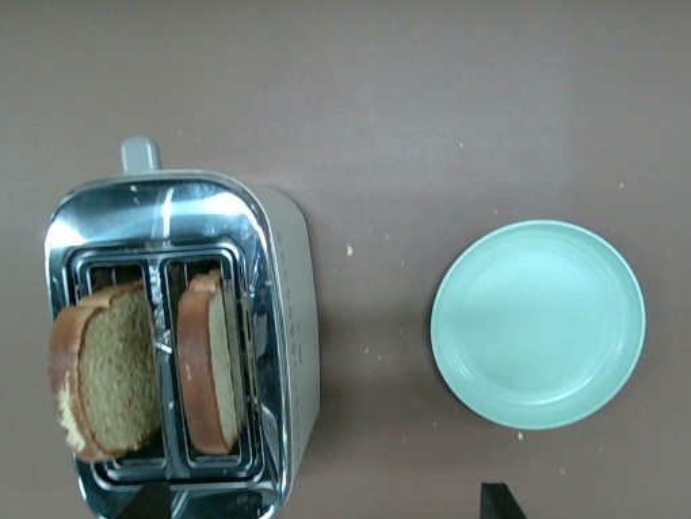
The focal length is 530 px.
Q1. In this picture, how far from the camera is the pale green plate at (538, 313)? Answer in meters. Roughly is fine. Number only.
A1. 0.51

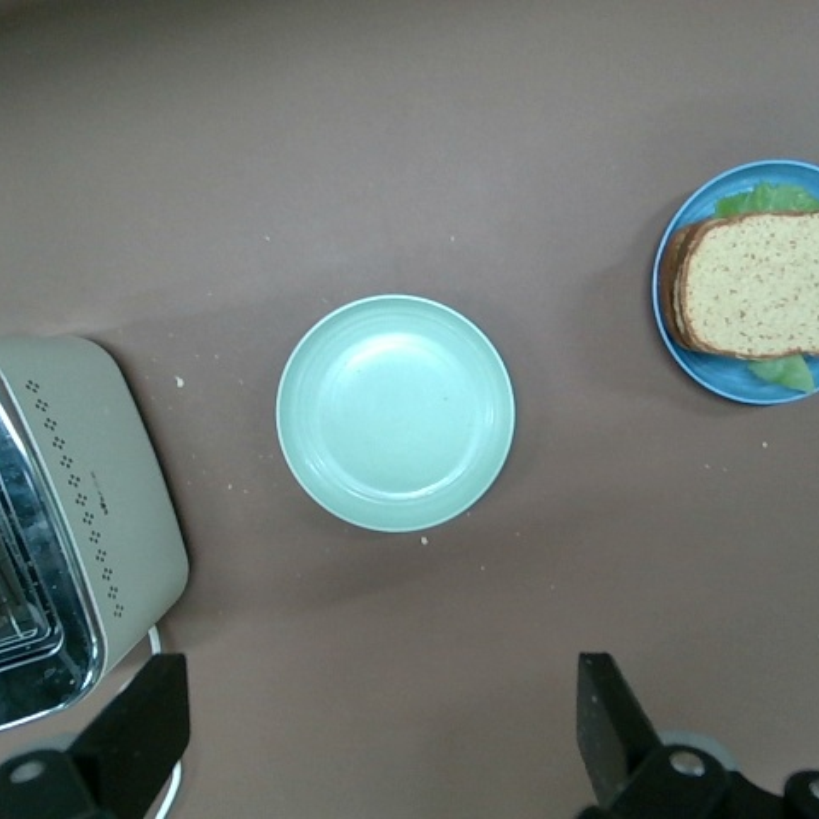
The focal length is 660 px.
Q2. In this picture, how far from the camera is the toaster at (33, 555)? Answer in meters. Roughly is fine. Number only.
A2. 0.40

